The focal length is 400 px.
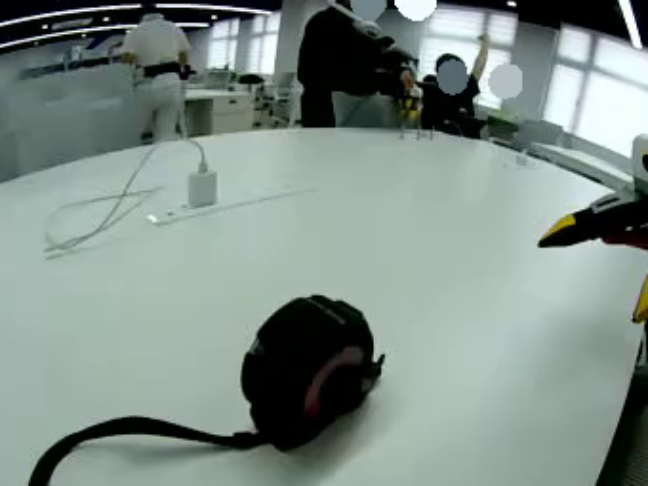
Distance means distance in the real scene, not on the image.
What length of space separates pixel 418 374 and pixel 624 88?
552.2cm

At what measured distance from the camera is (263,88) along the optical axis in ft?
16.34

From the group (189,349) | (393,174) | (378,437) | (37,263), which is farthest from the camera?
(393,174)

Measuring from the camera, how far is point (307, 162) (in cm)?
93.9

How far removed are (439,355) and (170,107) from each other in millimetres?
2691

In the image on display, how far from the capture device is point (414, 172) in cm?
96.5

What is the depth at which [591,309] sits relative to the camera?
43.9 cm

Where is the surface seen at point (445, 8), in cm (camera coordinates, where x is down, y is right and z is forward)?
(-367.2, 164.9, 520.2)

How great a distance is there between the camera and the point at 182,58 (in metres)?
2.46

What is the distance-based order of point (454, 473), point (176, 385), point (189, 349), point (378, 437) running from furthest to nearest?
point (189, 349)
point (176, 385)
point (378, 437)
point (454, 473)

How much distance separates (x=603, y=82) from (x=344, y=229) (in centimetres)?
533.7

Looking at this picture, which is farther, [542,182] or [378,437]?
[542,182]

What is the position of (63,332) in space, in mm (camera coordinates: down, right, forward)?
(68, -247, 316)

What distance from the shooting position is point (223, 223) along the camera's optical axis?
1.839 feet

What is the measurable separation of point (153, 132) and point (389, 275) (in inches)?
101.89

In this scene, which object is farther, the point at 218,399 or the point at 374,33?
the point at 374,33

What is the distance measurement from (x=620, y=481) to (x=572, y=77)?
5585mm

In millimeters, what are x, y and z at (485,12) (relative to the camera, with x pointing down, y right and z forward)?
(-3478, 2124, 4824)

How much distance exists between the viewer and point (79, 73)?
3.066 ft

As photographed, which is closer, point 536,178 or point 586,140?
point 536,178

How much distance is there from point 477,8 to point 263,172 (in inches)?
225.96

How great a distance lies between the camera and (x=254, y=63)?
626.8cm

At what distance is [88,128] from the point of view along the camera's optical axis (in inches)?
38.83
